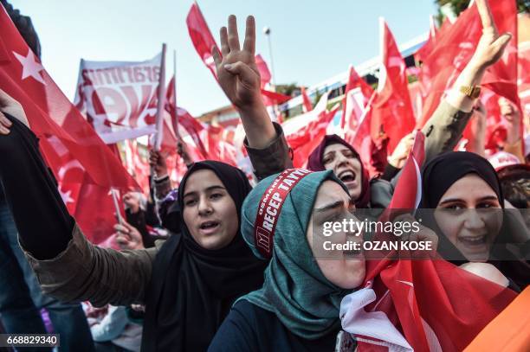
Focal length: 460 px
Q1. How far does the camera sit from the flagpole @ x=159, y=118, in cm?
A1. ~190.5cm

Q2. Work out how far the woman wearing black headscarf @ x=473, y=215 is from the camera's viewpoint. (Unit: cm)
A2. ~92.7cm

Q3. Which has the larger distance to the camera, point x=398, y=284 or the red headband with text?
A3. The red headband with text

